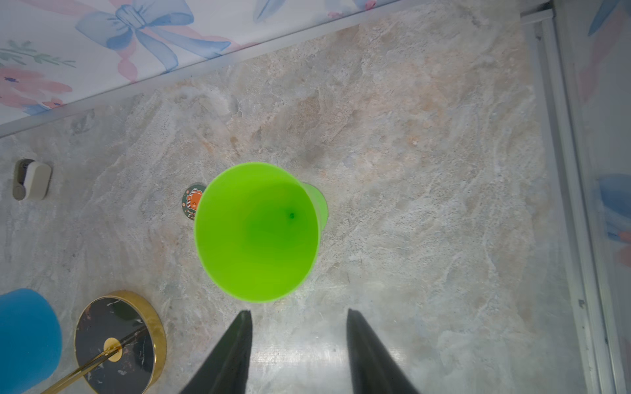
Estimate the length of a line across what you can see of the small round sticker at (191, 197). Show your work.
Physical size ≈ 4.6 cm
Edge pixels: (186, 214), (197, 184)
Size in the image = √((197 − 186)² + (214 − 184)²) = 32 px
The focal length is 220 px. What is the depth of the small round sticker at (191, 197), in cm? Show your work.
Depth = focal length × physical size / size in the image = 220 × 4.6 / 32 = 31.6 cm
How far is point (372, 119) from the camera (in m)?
0.28
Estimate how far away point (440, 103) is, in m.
0.27
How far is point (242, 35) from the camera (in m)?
0.31
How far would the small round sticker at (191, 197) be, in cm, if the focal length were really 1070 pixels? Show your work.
Depth = focal length × physical size / size in the image = 1070 × 4.6 / 32 = 153.8 cm
